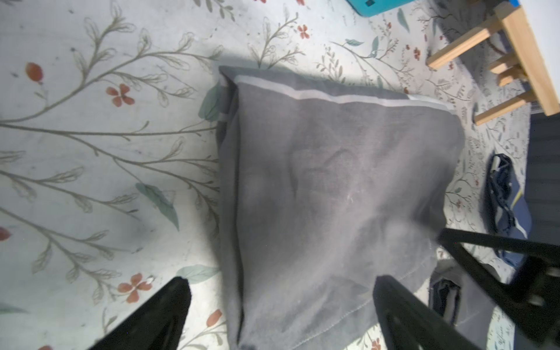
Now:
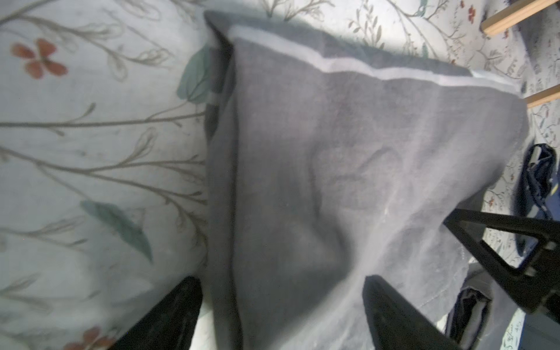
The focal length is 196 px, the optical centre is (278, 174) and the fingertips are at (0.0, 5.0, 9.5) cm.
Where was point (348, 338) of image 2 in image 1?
[327, 302]
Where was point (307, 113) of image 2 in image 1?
[285, 125]
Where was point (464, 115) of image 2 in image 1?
[406, 126]
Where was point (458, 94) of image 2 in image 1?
[399, 112]
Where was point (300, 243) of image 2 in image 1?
[282, 214]
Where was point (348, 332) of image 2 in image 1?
[326, 297]
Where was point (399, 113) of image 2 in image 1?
[352, 125]
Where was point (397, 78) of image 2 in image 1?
[350, 102]
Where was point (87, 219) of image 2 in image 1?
[139, 196]
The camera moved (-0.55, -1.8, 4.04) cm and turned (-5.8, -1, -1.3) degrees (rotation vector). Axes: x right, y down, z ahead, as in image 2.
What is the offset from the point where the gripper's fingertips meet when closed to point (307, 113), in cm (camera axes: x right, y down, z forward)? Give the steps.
In image 1: (285, 125)
Lens distortion: small
With the camera's turn undone = (285, 125) rotated by (5.8, 1, 1.3) degrees = (290, 103)
Shift in x = 290 - 307 = -17 px
Pixels from centre = 290 - 278 = 12 px
Depth = (focal length · move right - pixels from centre · move ahead) / shift = (196 · (-0.55) - 12 · 4.04) / (-17) = (-107.8 - 48.48) / (-17) = -156.28 / (-17) = 9.2 cm
Right of the camera ≈ 1.3 cm
Down from the camera ≈ -2.7 cm
From the fingertips = (right, down, depth) - fingertips = (1.3, -2.7, 9.2) - (0.0, 5.0, 9.5) = (1.3, -7.7, -0.3) cm
Between the fingers? no
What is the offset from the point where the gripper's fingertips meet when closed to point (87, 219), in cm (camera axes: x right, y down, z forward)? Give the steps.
In image 1: (139, 196)
Lens distortion: small
With the camera's turn undone = (139, 196) rotated by (5.8, 1, 1.3) degrees = (145, 173)
Shift in x = 145 - 87 = 58 px
Pixels from centre = 145 - 278 = -133 px
Depth = (focal length · move right - pixels from centre · move ahead) / shift = (196 · (-0.55) - (-133) · 4.04) / 58 = (-107.8 - (-537.32)) / 58 = 429.52 / 58 = 7.4 cm
Right of the camera = (x - centre x) · depth / focal length = (87 - 278) · 7.4 / 196 = -7.2 cm
Down from the camera = (y - centre y) · depth / focal length = (219 - 174) · 7.4 / 196 = 1.7 cm
From the fingertips = (right, down, depth) - fingertips = (-7.2, 1.7, 7.4) - (0.0, 5.0, 9.5) = (-7.2, -3.3, -2.1) cm
Between the fingers? no
